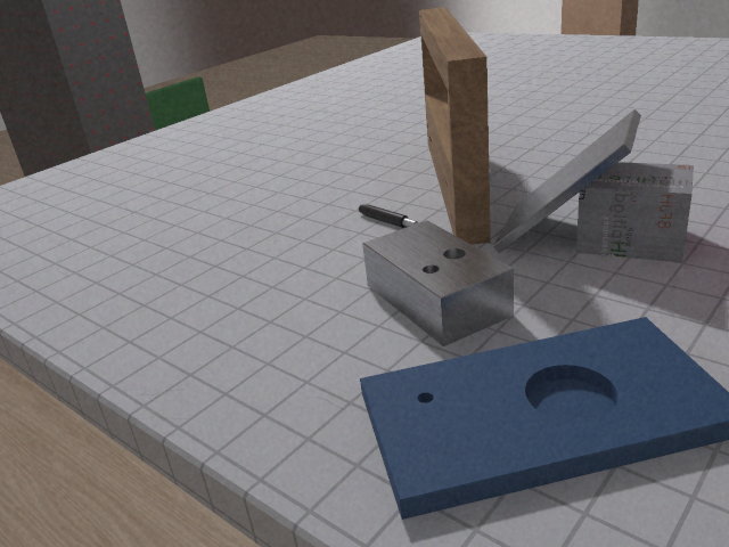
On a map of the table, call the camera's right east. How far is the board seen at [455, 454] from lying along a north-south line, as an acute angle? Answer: 82 degrees
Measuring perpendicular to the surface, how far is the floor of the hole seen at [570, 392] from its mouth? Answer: 0.3 inches
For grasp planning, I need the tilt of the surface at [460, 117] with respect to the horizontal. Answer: 90 degrees
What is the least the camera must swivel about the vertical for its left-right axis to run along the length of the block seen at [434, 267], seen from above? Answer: 61 degrees
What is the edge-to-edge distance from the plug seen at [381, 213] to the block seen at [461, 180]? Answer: 0.8 inches
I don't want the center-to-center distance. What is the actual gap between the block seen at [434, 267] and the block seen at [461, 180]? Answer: 1.0 inches
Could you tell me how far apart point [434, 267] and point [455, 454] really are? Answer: 4.6 inches
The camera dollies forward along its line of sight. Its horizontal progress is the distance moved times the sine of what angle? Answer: 61 degrees
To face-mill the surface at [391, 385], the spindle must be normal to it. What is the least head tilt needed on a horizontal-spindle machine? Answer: 90 degrees
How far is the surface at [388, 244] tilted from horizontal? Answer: 0 degrees
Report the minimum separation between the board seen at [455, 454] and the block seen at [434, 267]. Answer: 0.9 inches
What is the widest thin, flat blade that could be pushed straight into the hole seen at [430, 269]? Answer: 0.3 inches
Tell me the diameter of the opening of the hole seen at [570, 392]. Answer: 1.4 inches
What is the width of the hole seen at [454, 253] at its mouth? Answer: 0.5 inches
